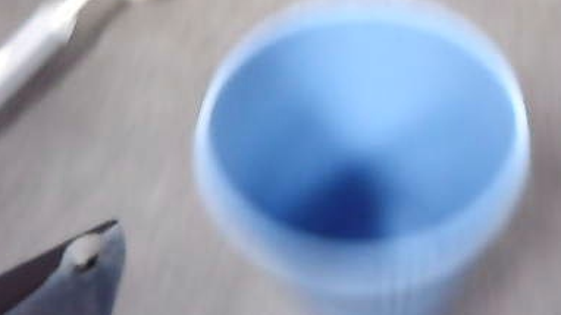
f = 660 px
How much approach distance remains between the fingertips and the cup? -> 8.5cm
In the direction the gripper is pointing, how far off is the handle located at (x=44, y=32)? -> 18.1cm
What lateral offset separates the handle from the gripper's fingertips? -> 14.2cm left
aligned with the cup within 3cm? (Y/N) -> Y
